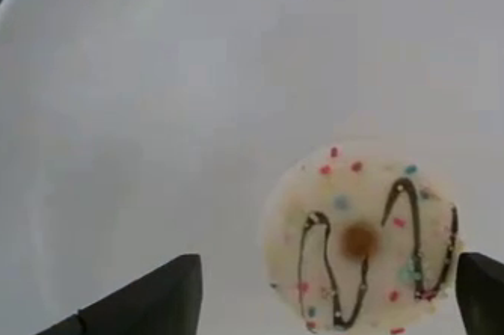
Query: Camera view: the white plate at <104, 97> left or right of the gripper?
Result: left
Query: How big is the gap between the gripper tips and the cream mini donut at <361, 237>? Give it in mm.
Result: 12
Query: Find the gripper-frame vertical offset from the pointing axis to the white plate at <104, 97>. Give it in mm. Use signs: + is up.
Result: 38
